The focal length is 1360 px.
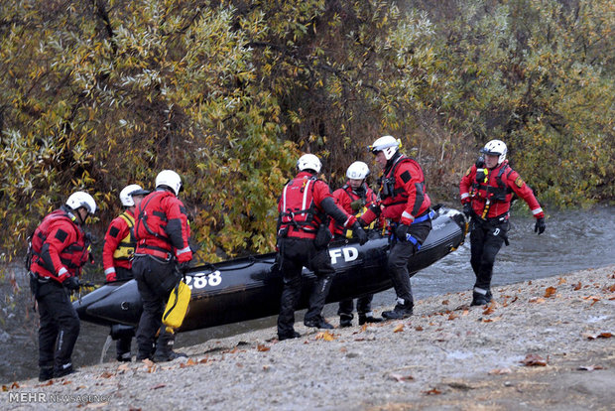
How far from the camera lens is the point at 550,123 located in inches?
1543

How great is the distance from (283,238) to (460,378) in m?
5.58

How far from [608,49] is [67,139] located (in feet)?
89.0

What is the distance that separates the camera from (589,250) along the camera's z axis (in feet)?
101

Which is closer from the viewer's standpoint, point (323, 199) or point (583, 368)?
point (583, 368)

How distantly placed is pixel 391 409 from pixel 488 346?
285cm

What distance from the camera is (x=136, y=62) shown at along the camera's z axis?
17469 mm

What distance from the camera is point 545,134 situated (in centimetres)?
3856

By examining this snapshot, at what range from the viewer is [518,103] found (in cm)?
3797

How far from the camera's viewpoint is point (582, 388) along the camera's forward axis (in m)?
8.32

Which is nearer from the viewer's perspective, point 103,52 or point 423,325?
point 423,325

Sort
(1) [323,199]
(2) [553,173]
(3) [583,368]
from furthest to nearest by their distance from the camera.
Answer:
(2) [553,173], (1) [323,199], (3) [583,368]

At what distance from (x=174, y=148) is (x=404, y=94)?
5381 millimetres

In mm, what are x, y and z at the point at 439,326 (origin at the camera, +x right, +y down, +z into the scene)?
(1251, 1139, 12828)

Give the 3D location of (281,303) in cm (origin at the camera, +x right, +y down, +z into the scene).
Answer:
(-29, 107, 1480)

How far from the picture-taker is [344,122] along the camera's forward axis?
80.7 feet

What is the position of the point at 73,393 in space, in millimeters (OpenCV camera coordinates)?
(-1873, 1507, 10883)

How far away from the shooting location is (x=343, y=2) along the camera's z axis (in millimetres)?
23687

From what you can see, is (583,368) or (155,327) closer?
(583,368)

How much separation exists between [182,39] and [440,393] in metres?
10.5

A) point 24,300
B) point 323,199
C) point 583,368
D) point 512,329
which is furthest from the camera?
point 24,300

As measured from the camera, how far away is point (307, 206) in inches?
565

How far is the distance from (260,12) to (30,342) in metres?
6.18
